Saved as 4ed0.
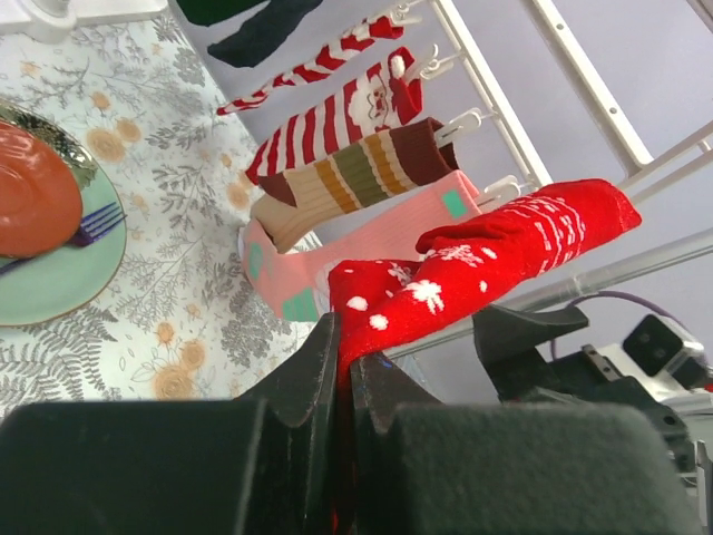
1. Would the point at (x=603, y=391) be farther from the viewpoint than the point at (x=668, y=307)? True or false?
false
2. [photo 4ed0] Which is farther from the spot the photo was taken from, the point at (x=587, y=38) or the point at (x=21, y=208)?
the point at (x=587, y=38)
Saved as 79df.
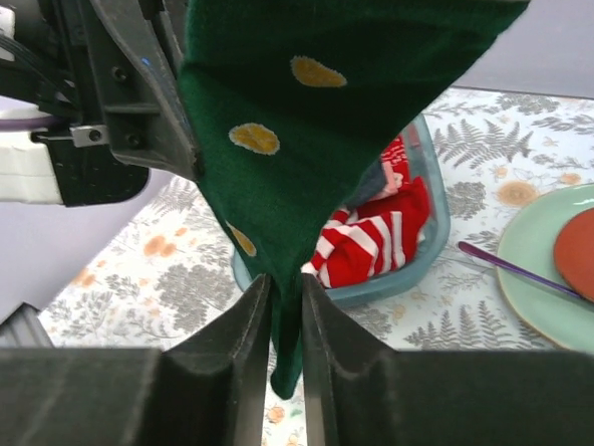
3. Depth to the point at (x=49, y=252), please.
28.5 in
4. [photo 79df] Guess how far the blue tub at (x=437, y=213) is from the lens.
16.2 in
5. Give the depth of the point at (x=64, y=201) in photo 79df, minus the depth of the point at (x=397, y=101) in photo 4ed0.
-4.8 in
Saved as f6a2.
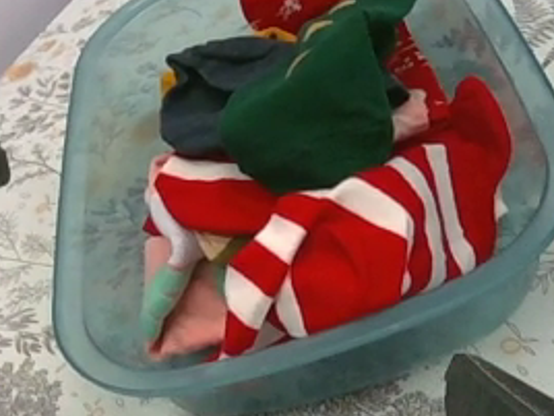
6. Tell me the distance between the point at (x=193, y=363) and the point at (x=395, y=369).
4.2 in
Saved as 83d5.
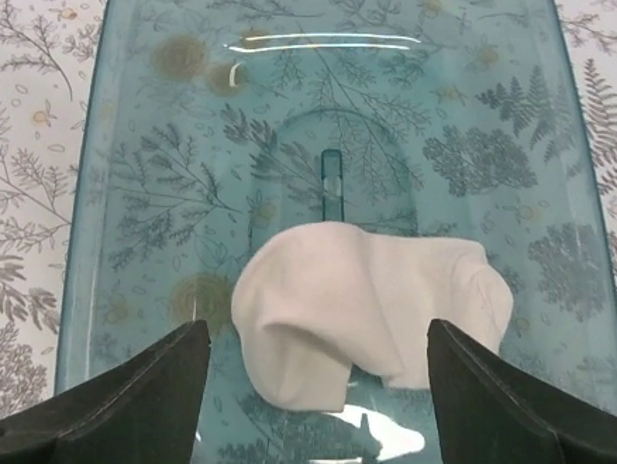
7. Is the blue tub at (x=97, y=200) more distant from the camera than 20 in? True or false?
false
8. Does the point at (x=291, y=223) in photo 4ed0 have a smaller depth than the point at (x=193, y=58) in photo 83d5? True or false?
false
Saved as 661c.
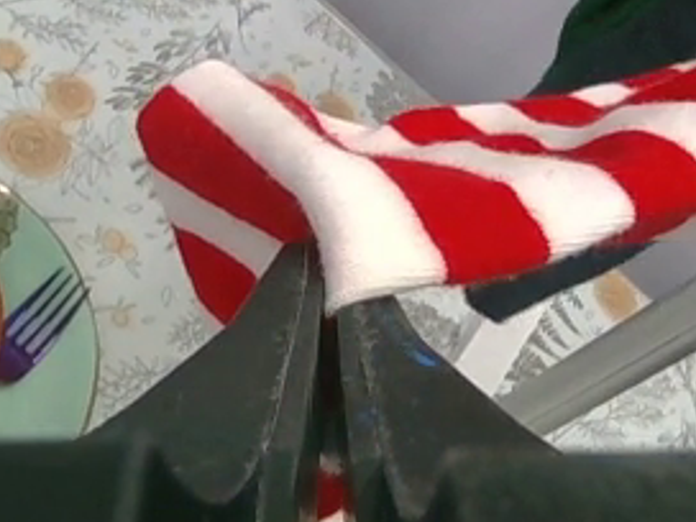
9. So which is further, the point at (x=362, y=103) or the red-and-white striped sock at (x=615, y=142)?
the point at (x=362, y=103)
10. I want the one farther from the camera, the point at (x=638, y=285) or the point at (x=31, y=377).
the point at (x=638, y=285)
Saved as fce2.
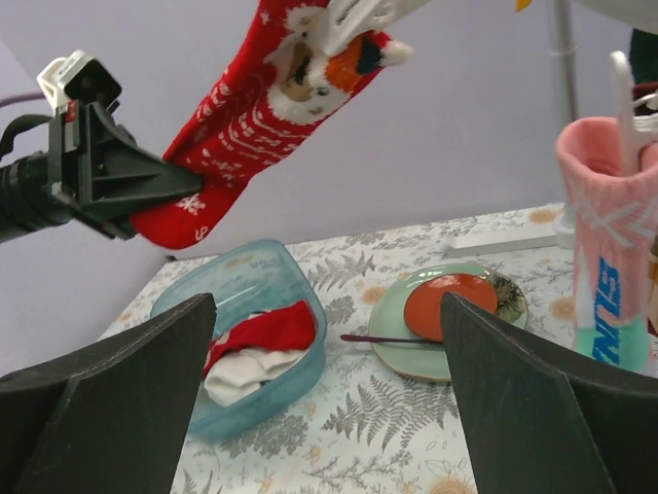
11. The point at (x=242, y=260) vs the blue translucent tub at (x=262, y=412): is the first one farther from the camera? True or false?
true
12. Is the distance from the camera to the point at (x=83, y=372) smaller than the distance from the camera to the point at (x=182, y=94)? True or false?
true
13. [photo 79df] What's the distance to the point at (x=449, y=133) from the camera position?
22.9 in
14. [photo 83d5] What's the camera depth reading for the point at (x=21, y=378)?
12.6 in
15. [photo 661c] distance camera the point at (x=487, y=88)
28.3 in
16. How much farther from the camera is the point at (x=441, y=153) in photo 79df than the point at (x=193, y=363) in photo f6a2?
6.1 in
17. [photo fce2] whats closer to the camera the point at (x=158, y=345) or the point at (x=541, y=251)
the point at (x=158, y=345)
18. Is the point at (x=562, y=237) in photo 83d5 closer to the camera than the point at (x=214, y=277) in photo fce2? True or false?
true
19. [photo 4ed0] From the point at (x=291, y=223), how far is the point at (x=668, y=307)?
23.2 in
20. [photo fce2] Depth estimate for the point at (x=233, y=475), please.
18.2 in
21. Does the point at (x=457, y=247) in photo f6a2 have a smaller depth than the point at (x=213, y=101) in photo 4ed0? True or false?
true
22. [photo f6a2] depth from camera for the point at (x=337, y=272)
12.9 in
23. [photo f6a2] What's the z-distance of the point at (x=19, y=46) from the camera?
33.2 in
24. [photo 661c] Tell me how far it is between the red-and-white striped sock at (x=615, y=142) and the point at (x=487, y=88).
22.6 in
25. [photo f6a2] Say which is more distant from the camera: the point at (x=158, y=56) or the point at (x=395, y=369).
the point at (x=158, y=56)
